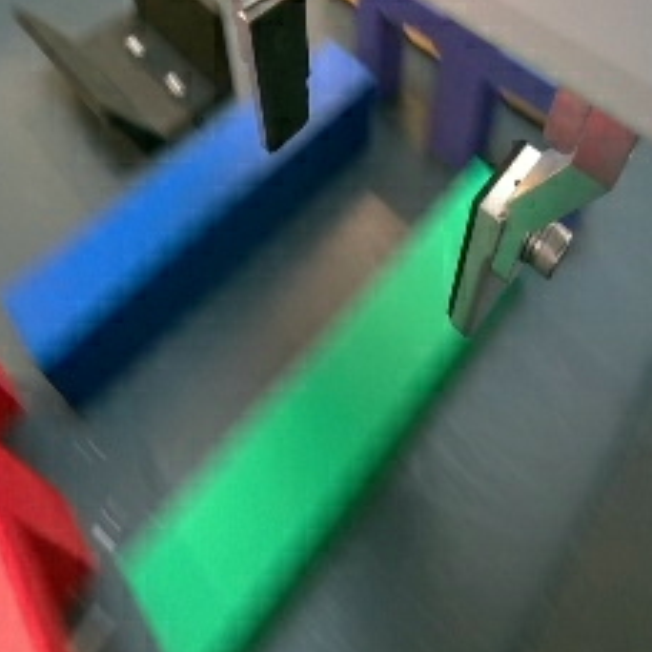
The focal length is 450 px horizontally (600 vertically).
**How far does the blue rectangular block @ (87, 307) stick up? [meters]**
0.038

